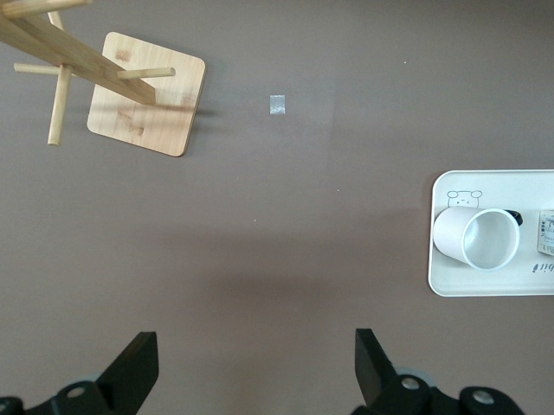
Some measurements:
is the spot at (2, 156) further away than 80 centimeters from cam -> no
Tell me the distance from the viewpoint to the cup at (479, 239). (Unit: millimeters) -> It's roughly 571 millimeters from the lens.
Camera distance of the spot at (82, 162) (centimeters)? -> Approximately 54.9 centimeters.
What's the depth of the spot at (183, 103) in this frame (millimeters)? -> 531 millimeters or so.
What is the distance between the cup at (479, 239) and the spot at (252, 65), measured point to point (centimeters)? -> Roughly 47.8 centimeters in a straight line.
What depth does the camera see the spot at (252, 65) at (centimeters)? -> That's 53.2 centimeters.
